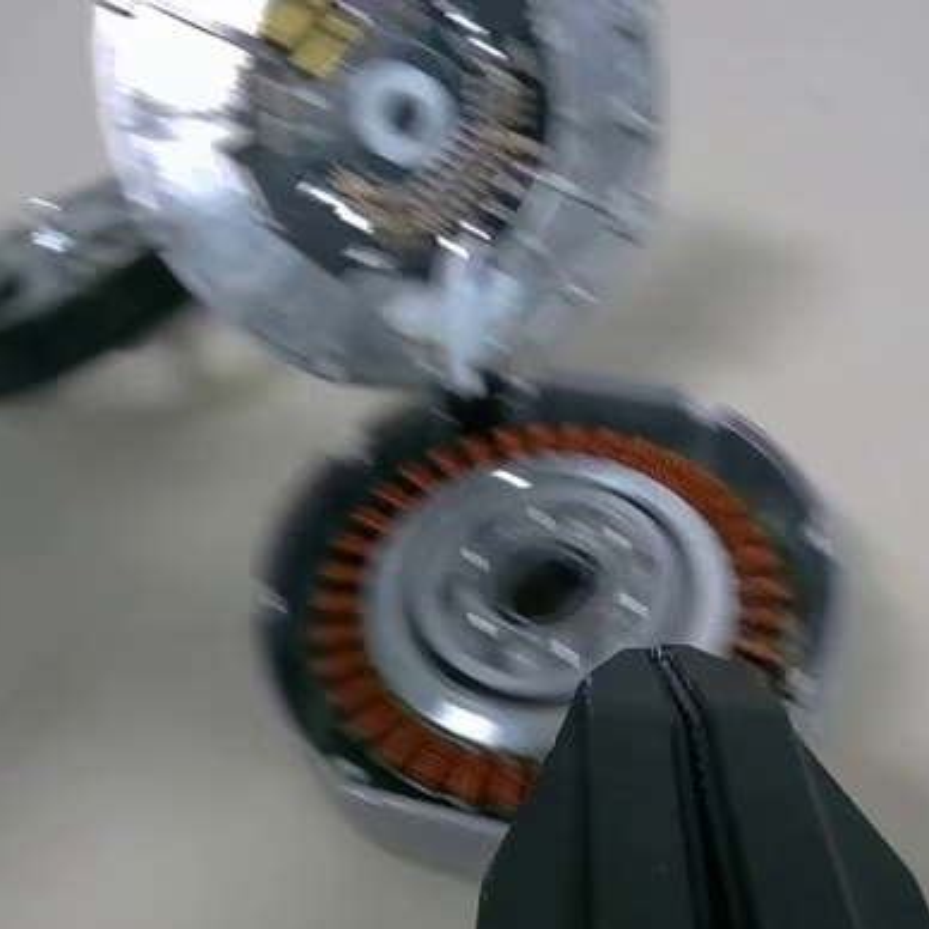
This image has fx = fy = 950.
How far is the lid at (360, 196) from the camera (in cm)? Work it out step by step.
True size ≈ 9.0 cm
Opposite edges: (128, 196), (652, 196)
Size in pixels = 652 - 128 = 524 px
Depth = focal length * true size / size in pixels = 950 * 9.0 / 524 = 16.3 cm
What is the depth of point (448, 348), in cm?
17.0
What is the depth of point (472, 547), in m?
0.159
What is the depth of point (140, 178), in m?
0.148
